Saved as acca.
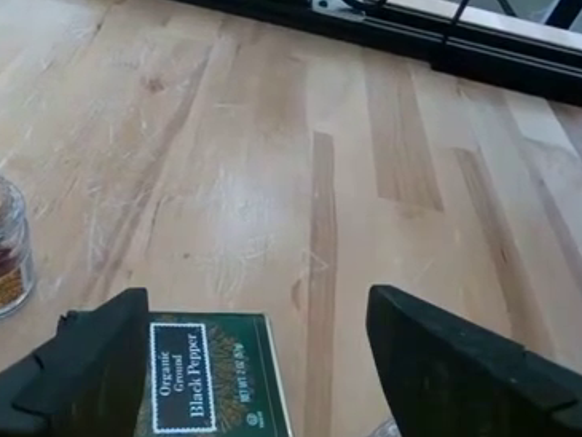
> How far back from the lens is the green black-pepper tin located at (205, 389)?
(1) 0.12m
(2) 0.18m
2
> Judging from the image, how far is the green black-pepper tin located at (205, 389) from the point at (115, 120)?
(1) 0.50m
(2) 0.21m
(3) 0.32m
2
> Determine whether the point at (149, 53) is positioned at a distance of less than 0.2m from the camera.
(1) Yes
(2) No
2
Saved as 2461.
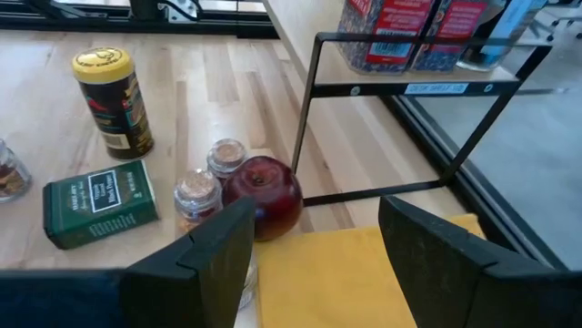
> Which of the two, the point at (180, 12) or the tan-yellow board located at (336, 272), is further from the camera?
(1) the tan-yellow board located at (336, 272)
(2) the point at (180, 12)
2
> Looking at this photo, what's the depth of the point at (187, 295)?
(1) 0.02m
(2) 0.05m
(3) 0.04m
2
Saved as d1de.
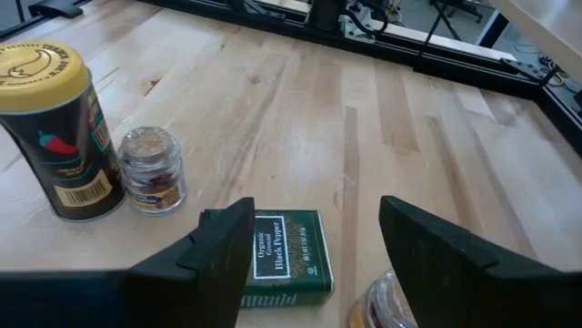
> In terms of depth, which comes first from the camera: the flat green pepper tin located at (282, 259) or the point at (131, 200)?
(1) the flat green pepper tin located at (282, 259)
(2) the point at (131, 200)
1
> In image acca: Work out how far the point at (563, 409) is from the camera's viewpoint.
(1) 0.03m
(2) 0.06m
2
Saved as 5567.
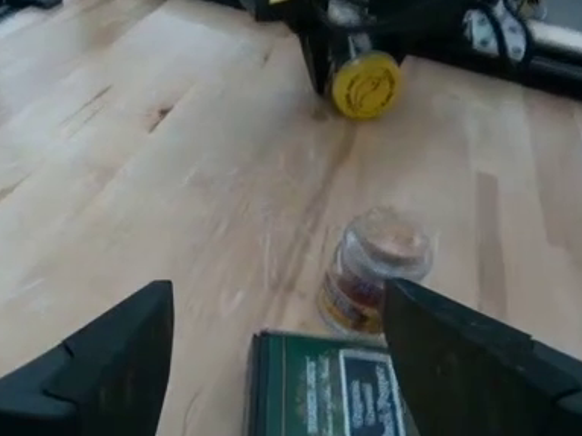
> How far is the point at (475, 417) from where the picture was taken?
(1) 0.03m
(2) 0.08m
2
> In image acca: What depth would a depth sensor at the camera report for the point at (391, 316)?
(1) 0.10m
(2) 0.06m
1
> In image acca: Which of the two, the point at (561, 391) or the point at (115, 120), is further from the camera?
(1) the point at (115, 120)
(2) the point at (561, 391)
1
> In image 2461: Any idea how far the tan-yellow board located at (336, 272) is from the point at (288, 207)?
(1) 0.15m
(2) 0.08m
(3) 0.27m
2
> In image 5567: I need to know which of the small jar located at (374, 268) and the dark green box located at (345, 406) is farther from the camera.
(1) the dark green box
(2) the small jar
2
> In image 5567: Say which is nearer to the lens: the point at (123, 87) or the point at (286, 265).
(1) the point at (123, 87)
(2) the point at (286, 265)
2
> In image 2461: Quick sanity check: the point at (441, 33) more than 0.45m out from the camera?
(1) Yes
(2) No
2
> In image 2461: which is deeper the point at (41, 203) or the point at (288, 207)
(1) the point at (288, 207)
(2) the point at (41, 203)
2
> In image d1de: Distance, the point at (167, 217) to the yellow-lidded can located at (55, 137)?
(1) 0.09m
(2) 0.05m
1
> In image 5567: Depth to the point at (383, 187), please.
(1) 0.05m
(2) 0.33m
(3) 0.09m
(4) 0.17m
2
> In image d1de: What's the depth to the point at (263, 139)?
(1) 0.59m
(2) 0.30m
2
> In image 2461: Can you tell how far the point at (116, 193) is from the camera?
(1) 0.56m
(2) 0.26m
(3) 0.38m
2
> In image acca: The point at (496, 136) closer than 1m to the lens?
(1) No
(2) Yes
2
